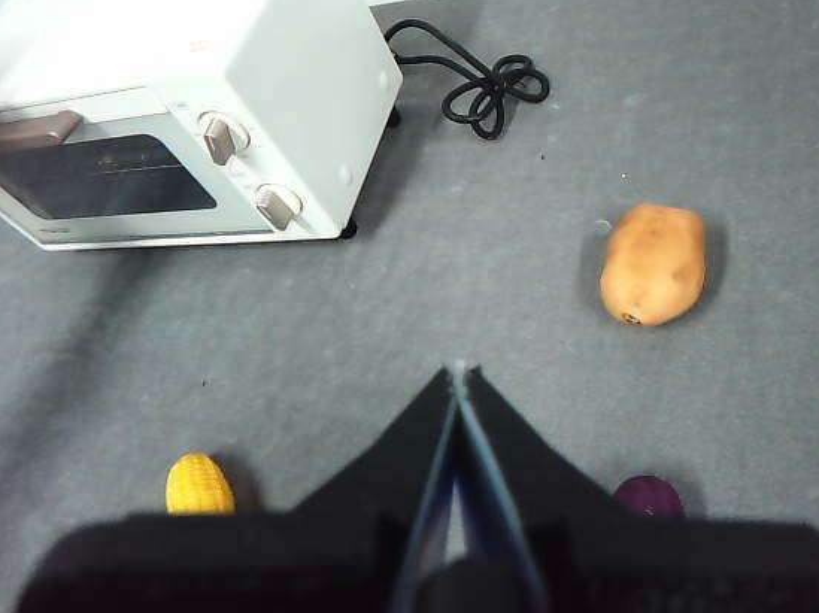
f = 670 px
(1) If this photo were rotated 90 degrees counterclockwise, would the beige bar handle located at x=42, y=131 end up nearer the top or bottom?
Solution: bottom
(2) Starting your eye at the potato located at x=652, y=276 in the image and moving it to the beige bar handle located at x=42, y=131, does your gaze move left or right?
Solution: left
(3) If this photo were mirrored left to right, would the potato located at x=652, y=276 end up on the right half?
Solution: no
